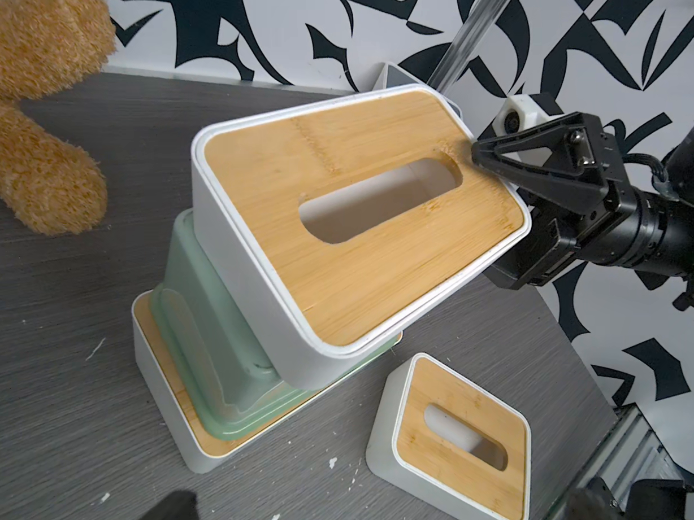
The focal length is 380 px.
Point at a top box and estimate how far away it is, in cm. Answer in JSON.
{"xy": [351, 217], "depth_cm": 20.3}
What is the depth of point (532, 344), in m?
0.650
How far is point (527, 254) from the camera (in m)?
0.284
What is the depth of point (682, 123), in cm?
58.2
